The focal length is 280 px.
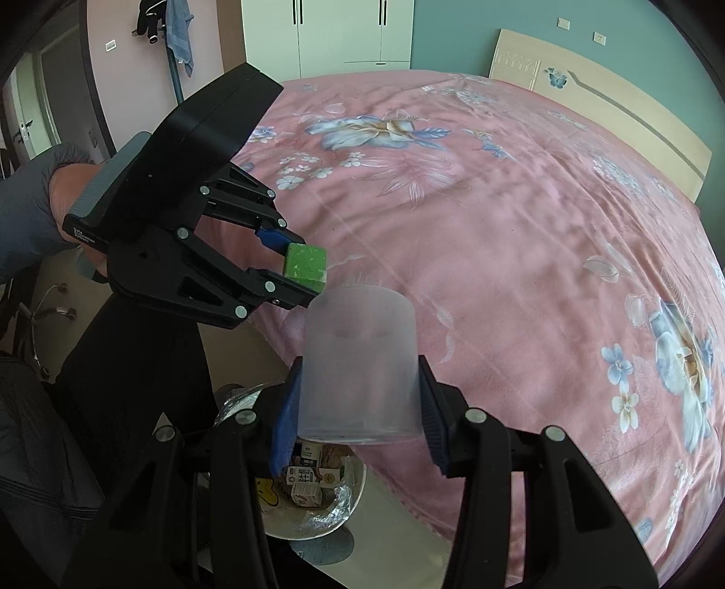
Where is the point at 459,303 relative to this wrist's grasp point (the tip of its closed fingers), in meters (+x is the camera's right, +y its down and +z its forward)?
(0.074, -0.031, 0.069)

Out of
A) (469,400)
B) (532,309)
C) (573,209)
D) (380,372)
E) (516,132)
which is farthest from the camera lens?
(516,132)

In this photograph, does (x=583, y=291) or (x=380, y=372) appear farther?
(x=583, y=291)

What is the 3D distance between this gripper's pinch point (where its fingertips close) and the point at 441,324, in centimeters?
8.6

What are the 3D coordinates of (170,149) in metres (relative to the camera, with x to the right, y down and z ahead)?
(-0.061, -0.048, 0.065)

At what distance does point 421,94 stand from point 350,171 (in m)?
0.63

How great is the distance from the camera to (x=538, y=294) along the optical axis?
0.675 ft

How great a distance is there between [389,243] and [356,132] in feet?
0.90

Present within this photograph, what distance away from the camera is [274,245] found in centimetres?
19.6

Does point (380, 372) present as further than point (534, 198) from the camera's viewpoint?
No

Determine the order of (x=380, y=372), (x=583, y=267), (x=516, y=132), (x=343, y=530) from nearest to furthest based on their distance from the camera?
(x=380, y=372), (x=583, y=267), (x=343, y=530), (x=516, y=132)

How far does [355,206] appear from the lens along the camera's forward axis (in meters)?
0.27

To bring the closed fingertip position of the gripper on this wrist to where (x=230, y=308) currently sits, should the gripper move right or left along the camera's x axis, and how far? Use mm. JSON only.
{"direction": "left", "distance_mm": 70}

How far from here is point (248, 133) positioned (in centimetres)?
7.8

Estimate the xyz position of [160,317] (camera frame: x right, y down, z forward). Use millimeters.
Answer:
(-302, 32, 343)

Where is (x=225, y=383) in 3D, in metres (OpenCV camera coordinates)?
(-0.395, 0.256, 0.723)

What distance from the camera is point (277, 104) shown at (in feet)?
1.85

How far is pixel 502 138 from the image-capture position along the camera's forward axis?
45.3cm

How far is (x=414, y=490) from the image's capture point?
0.623 ft

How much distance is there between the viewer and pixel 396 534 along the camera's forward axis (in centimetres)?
48.3

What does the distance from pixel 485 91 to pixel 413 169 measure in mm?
1164

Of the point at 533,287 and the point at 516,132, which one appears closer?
the point at 533,287

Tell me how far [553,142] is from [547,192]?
1.215ft

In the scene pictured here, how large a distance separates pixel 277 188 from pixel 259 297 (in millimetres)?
192

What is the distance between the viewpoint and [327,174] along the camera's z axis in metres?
0.30

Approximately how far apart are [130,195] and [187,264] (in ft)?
0.19

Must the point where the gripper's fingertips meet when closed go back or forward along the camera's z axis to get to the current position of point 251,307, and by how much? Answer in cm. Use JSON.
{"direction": "forward", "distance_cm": 2.4}
